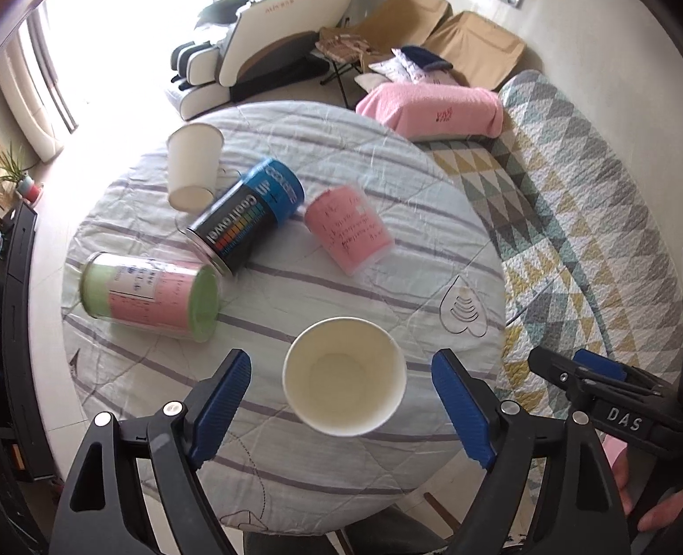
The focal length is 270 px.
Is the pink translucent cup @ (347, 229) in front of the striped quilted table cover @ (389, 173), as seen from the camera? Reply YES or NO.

YES.

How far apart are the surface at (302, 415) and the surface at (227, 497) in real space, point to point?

148 mm.

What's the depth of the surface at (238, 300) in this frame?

246 mm.

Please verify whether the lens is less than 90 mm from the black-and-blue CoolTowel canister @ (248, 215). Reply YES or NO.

NO.

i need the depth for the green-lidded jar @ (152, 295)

173 mm.

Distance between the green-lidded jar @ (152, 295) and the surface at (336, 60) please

1634 mm.

